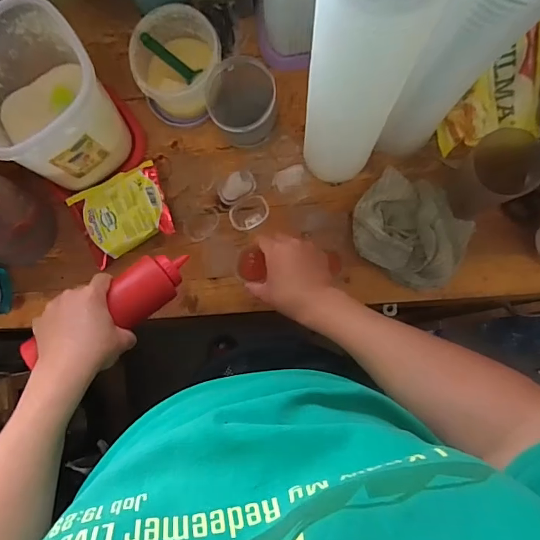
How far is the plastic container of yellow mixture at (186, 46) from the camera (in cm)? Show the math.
Endpoints: (178, 3), (178, 124)
Physical size ≈ 16.7 cm
Size in pixels = 124 - 3 = 121 px
Focal length ≈ 440 px
Distance = focal length * physical size / size in pixels = 440 * 16.7 / 121 = 60.7 cm
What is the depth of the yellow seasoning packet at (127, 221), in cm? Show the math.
Endpoints: (85, 233), (164, 193)
Physical size ≈ 12.9 cm
Size in pixels = sqrt((164 - 85)^2 + (233 - 193)^2) = 89 px
Distance = focal length * physical size / size in pixels = 440 * 12.9 / 89 = 63.8 cm
